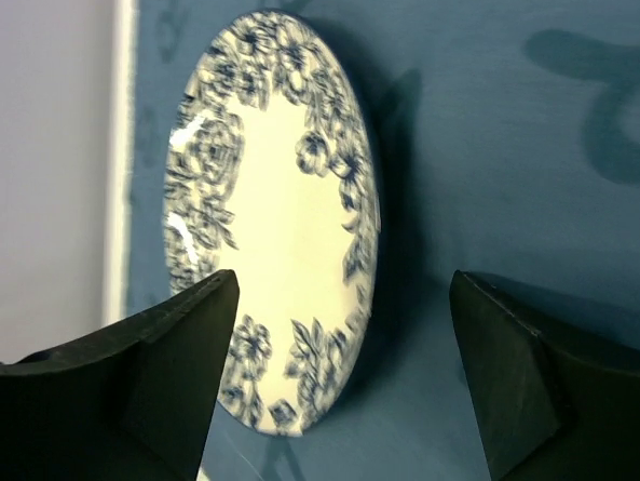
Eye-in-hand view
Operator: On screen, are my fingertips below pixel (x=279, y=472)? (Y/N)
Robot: N
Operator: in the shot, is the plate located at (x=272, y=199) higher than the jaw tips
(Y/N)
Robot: Y
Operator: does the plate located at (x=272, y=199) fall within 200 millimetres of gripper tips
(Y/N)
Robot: Y
